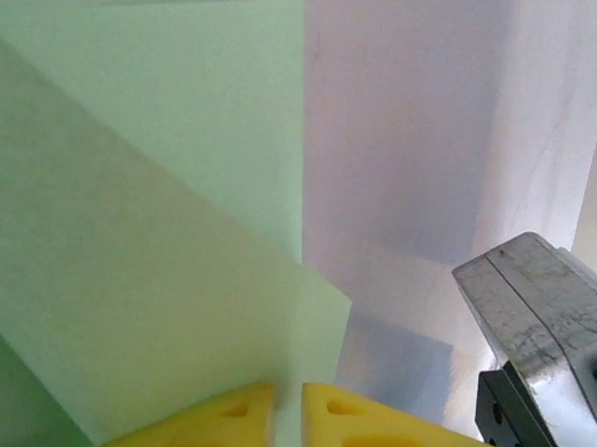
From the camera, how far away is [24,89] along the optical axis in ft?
0.183

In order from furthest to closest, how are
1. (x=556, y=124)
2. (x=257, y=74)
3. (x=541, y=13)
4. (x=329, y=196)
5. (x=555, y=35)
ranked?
(x=556, y=124)
(x=555, y=35)
(x=541, y=13)
(x=329, y=196)
(x=257, y=74)

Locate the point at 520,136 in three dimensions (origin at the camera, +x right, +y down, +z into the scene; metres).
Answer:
(0.115, -0.045, 0.259)

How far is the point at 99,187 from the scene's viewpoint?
6.8cm

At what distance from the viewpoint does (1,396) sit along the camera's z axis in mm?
64

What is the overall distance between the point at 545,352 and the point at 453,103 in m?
0.104

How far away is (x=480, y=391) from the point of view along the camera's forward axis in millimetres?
173

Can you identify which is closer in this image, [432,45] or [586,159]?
[432,45]

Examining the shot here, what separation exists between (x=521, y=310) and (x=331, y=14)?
75 millimetres

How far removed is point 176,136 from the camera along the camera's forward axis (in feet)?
0.260

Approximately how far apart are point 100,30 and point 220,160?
1.23 inches

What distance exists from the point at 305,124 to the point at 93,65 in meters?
0.053

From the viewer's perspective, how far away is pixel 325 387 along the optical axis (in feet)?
0.285

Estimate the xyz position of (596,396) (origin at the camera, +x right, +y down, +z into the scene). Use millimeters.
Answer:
(55, 32, 92)

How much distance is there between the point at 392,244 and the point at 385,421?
9.0 cm

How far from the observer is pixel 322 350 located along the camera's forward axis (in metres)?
0.119

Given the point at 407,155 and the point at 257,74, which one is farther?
the point at 407,155

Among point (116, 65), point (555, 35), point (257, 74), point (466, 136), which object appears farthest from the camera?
point (555, 35)

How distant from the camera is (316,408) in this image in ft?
0.257

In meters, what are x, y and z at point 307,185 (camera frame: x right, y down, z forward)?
(0.002, -0.009, 0.113)

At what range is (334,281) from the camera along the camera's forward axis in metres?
0.133

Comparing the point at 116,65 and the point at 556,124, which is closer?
the point at 116,65

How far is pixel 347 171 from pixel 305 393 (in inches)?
2.38
